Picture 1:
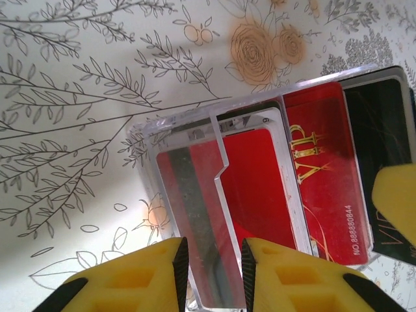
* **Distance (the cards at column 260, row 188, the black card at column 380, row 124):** 2.4 in.
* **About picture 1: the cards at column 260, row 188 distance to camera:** 4.1 in.
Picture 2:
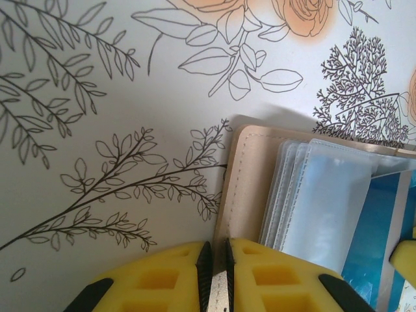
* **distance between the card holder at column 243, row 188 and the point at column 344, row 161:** 1.7 in.
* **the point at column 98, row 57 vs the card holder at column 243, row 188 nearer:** The point at column 98, row 57.
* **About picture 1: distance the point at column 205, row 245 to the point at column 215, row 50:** 4.4 in.
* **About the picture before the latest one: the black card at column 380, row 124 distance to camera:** 4.3 in.
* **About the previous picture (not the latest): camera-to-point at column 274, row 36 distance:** 7.1 in.
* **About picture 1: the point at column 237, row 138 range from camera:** 4.1 in.
